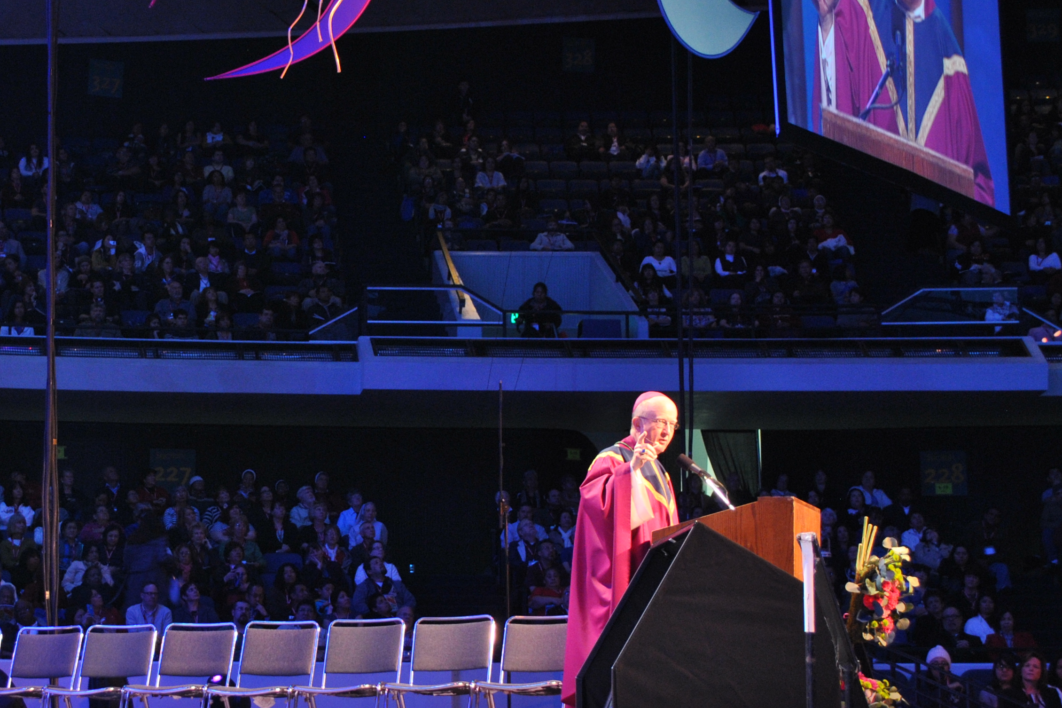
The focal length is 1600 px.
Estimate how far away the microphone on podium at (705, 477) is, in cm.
493.8
